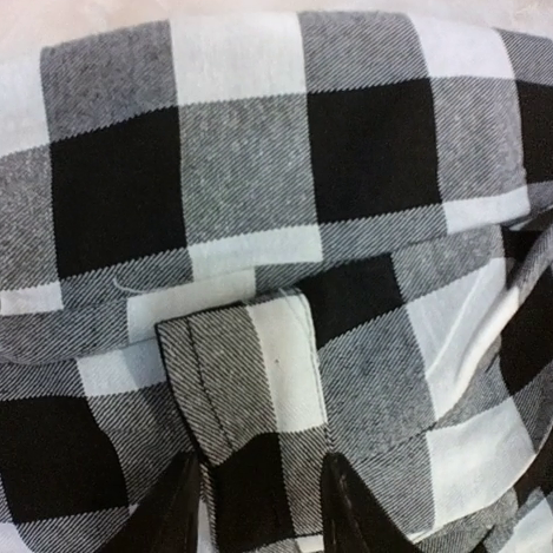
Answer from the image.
camera to the black-and-white checked cloth at (364, 216) distance pls
a) 113 mm
b) 226 mm
=> a
What lateral and vertical jog brings the TCP onto the line toward the black-and-white checked cloth at (364, 216)?
a) left by 30 mm, down by 52 mm
b) left by 30 mm, up by 52 mm
c) right by 30 mm, up by 52 mm
d) right by 30 mm, down by 52 mm
=> c
